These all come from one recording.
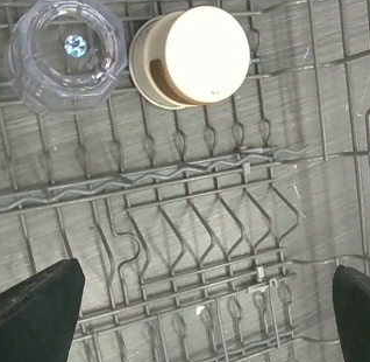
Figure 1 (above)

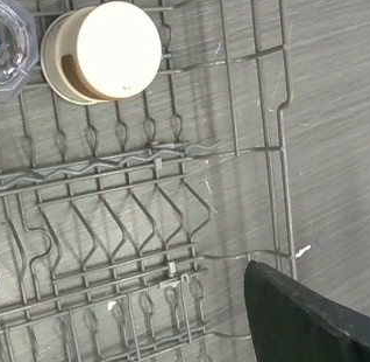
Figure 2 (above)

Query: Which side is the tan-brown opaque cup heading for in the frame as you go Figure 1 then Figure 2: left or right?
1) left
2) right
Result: 1
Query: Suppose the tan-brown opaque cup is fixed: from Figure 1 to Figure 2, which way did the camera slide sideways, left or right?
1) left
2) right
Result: 2
